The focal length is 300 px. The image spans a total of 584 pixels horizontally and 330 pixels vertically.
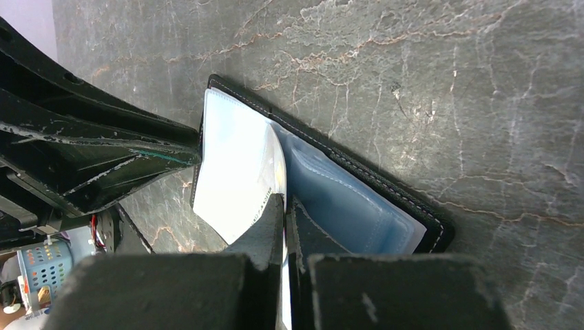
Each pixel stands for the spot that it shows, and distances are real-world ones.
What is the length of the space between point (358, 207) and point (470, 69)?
63 millimetres

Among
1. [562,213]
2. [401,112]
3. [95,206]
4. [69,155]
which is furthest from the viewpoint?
[95,206]

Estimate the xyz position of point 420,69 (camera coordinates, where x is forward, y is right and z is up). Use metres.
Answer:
(0.104, 0.046, 0.034)

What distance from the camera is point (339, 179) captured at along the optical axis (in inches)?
5.04

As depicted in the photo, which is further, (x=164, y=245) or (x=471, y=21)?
(x=164, y=245)

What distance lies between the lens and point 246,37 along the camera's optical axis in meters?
0.17

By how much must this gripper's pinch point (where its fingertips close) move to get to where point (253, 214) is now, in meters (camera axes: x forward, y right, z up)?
(0.030, -0.021, -0.012)

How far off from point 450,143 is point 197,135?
0.522ft

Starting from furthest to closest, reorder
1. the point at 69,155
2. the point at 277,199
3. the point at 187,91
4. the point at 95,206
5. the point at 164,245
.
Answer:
the point at 164,245, the point at 187,91, the point at 95,206, the point at 69,155, the point at 277,199

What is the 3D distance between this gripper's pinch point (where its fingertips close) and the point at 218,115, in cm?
7.2

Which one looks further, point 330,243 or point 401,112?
point 401,112

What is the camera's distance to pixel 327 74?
0.13 metres

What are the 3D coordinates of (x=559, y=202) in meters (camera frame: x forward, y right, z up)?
(0.083, 0.076, -0.010)

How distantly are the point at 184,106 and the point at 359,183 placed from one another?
0.523ft

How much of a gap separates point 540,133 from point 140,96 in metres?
0.30

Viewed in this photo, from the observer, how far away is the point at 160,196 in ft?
0.93

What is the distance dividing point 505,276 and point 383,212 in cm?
4.3

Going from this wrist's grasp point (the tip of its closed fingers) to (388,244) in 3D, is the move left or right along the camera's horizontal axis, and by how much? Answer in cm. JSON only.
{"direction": "right", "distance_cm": 3.9}

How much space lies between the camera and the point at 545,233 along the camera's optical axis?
8.6 centimetres

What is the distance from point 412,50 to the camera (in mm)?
105

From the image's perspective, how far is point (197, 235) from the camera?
0.24 m

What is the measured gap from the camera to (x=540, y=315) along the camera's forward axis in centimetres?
9.0

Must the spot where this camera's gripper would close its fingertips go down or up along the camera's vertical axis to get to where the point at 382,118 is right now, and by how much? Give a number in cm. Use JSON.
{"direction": "up", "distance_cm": 3.5}

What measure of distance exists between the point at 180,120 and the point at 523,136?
0.703 ft

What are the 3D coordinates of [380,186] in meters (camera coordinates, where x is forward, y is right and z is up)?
(0.118, 0.036, -0.008)

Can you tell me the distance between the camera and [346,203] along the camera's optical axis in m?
0.13

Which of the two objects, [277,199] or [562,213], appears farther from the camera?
[277,199]
